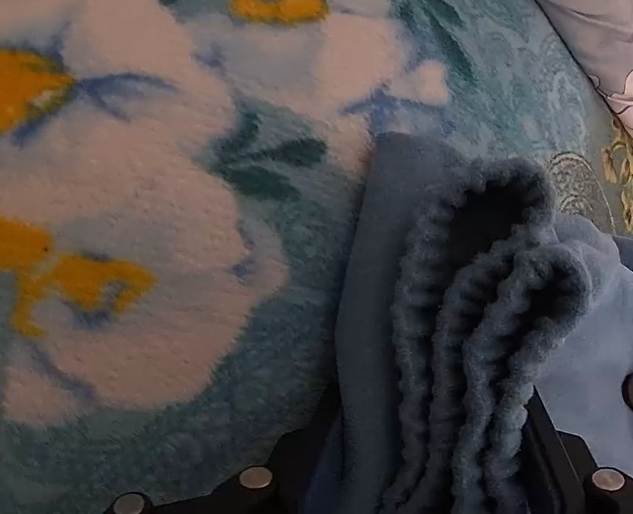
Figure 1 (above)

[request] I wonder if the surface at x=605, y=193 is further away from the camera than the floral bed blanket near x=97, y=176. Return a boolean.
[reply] true
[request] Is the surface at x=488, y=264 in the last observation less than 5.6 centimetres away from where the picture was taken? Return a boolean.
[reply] false
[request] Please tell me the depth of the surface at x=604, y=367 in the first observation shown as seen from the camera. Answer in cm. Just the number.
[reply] 15.5
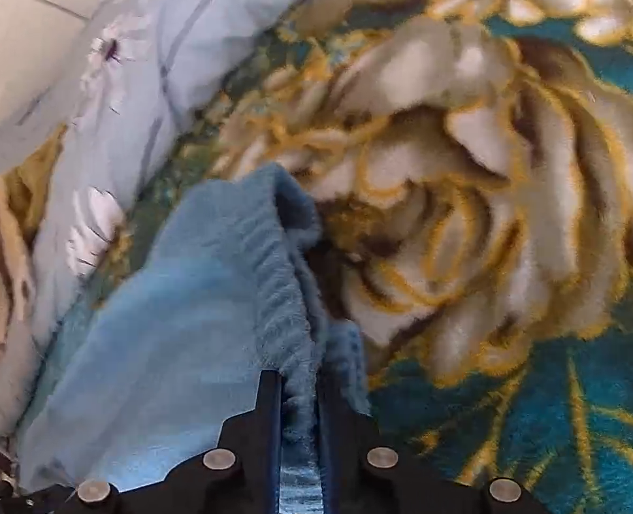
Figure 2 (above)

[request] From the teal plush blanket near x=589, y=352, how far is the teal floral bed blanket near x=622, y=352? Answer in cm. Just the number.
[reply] 1.1
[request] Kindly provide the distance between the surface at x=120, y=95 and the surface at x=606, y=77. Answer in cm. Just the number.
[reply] 30.9
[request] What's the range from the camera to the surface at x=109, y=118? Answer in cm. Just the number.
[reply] 27.7
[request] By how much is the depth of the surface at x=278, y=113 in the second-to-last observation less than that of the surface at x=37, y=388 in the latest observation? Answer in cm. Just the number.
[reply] 33.3
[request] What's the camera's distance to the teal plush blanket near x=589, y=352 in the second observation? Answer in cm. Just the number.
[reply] 9.3
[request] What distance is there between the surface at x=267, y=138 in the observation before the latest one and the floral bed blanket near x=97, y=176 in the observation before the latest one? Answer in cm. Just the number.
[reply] 4.5
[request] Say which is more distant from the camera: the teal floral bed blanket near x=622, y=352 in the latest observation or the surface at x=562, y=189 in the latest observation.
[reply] surface at x=562, y=189 in the latest observation
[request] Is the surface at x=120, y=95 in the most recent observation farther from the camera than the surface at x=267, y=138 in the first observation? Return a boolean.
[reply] true
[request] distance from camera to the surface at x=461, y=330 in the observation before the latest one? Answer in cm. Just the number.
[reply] 9.5
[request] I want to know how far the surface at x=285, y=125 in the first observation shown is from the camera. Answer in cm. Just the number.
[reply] 11.5
